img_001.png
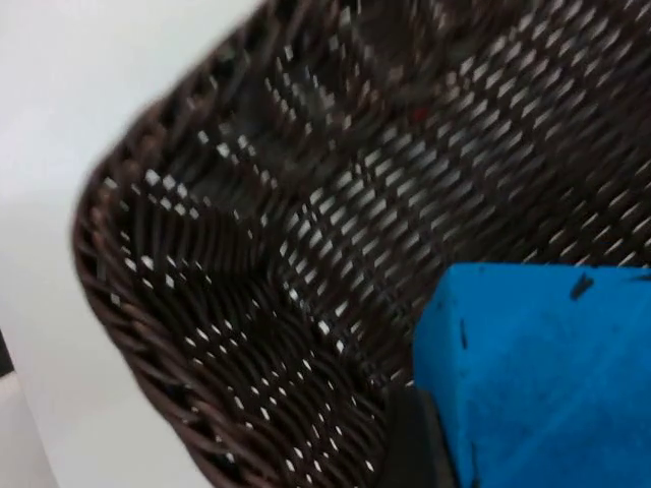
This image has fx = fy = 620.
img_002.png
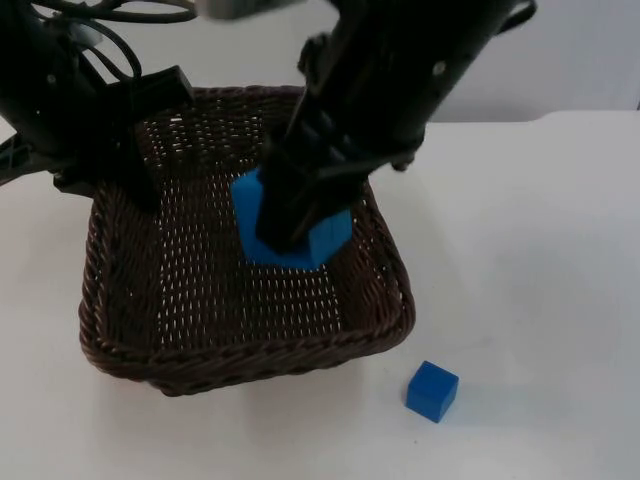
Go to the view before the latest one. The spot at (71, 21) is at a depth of 37 cm.
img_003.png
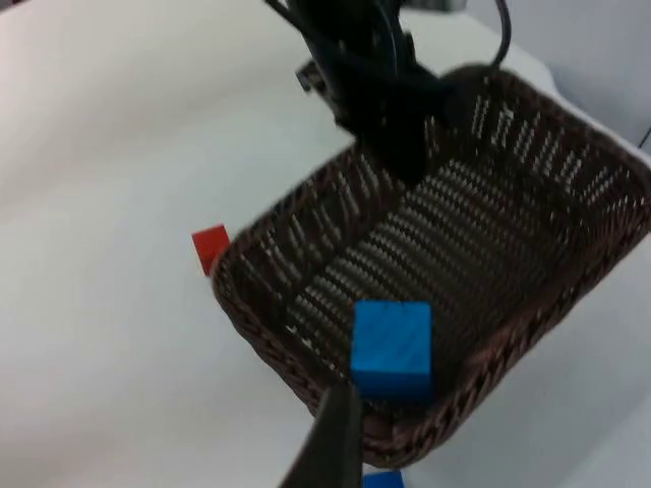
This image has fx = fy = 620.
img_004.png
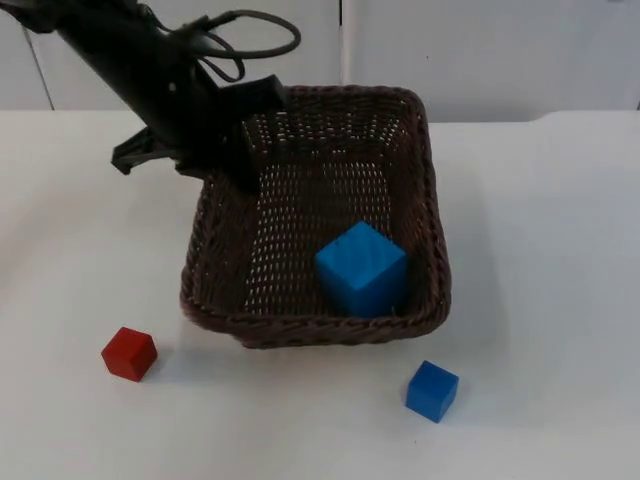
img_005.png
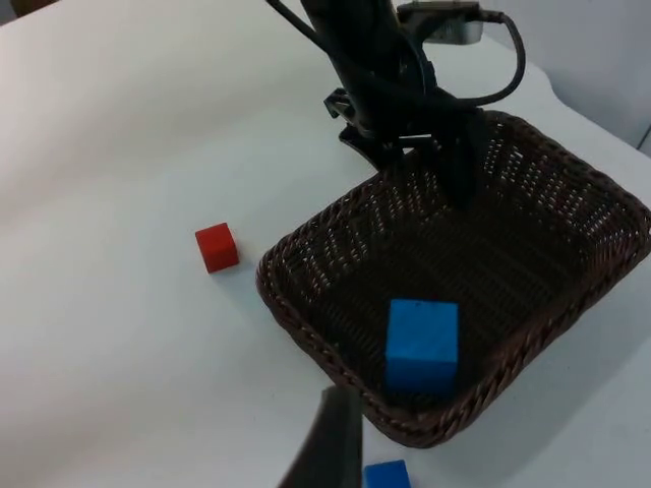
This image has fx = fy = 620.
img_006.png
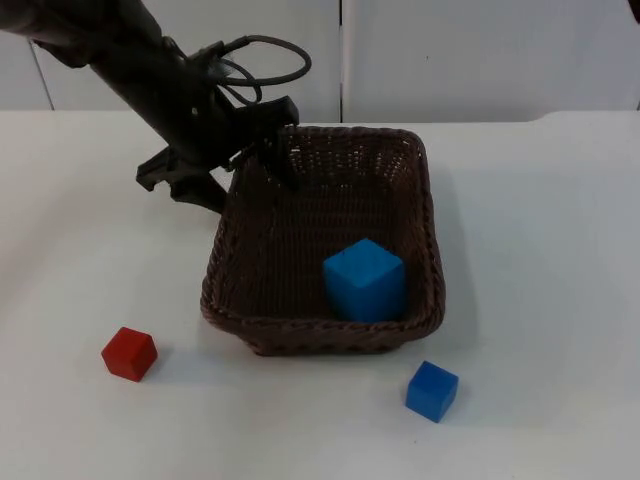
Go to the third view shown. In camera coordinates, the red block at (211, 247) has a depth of 53 cm.
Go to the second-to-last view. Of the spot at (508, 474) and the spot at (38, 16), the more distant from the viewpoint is the spot at (38, 16).
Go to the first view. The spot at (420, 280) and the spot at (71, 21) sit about 27 cm from each other.
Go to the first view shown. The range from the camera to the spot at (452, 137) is 25 cm.
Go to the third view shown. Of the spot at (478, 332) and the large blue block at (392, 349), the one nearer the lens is the large blue block at (392, 349).
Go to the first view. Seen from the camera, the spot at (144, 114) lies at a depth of 17 cm.
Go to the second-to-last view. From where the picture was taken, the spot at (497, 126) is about 57 cm away.
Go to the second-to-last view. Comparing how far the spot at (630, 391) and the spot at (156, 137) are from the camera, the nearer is the spot at (630, 391).
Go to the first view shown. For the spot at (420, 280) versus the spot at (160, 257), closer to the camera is the spot at (160, 257).
